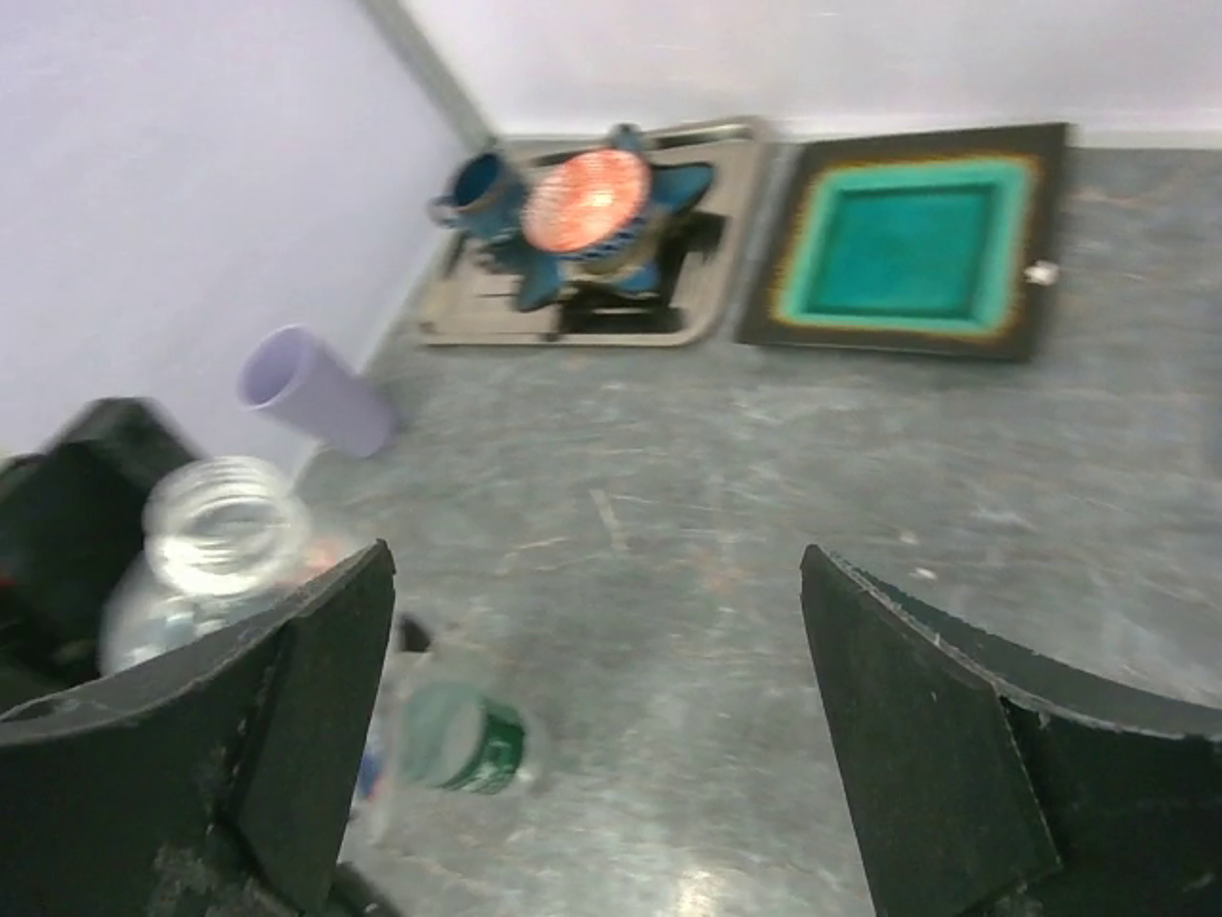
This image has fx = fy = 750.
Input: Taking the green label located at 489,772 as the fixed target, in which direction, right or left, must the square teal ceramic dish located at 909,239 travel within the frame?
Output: left
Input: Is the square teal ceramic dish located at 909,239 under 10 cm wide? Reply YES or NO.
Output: NO
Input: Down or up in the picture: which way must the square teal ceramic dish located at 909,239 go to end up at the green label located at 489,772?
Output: down
